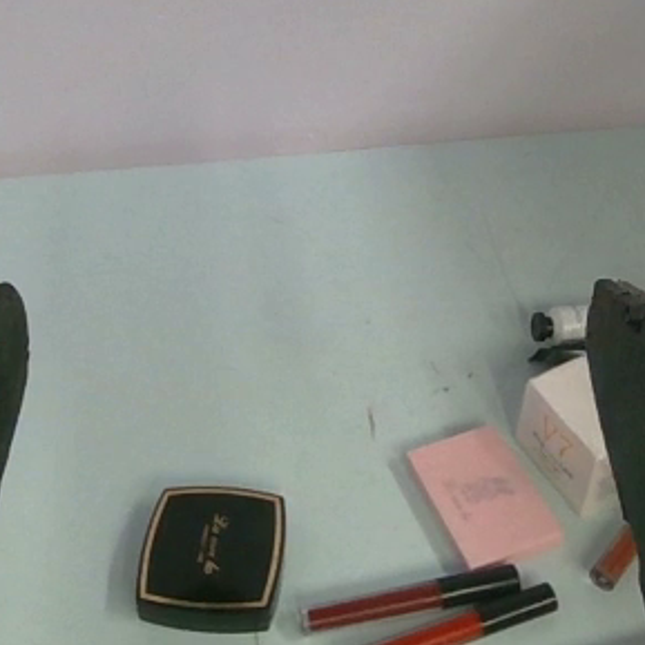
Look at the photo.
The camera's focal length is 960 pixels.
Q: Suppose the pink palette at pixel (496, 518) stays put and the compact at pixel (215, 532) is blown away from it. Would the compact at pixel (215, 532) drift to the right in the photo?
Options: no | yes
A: no
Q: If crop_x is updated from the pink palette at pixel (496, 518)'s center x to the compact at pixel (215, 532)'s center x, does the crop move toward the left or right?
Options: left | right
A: left
